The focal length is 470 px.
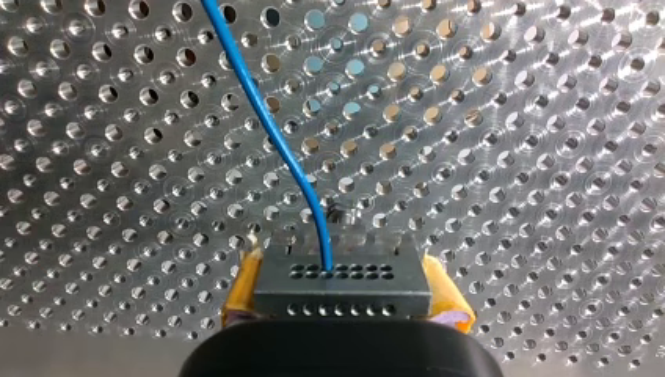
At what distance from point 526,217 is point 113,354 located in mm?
270

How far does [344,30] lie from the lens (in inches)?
8.58

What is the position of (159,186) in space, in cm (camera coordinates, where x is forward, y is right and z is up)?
(25.5, -9.5, 0.8)

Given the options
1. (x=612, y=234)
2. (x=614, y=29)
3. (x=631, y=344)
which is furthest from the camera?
(x=631, y=344)

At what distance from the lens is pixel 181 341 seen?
0.995ft

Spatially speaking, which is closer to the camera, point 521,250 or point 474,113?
point 474,113

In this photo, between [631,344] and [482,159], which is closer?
[482,159]

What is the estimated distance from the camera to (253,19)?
0.217m

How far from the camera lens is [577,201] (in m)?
0.253

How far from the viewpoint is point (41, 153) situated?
24.9 centimetres

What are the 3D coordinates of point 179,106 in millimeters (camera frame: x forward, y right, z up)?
(235, -77, 48)

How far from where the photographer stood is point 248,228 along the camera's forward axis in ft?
0.871

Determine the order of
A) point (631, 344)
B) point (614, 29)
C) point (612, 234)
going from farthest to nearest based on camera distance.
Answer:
point (631, 344), point (612, 234), point (614, 29)

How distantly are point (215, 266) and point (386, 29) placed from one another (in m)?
0.161

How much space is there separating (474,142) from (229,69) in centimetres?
12.6

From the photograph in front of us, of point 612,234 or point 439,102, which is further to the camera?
point 612,234

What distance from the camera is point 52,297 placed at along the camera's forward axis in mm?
291

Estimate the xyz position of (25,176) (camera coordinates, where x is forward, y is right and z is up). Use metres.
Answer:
(0.256, -0.167, 0.014)

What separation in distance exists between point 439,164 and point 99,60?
0.175m

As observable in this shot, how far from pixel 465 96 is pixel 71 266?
0.241m

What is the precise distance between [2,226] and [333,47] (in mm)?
213

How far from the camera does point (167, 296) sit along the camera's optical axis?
0.947ft

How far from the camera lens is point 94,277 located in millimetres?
283
